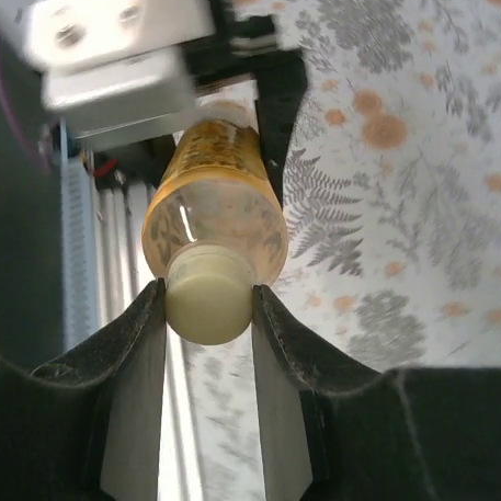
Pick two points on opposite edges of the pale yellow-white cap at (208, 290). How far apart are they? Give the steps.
True size: about 3.3 cm
Opposite edges: (205, 345), (212, 245)
Size in the image = sqrt((212 - 205)^2 + (345 - 245)^2) = 100 px
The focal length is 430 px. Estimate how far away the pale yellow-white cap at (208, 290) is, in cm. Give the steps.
Depth = focal length * true size / size in the image = 430 * 3.3 / 100 = 14.2 cm
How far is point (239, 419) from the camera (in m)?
0.405
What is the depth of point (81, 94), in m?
0.122
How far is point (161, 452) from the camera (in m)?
0.413
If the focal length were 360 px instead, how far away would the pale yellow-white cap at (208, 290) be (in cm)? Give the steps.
Depth = focal length * true size / size in the image = 360 * 3.3 / 100 = 11.9 cm
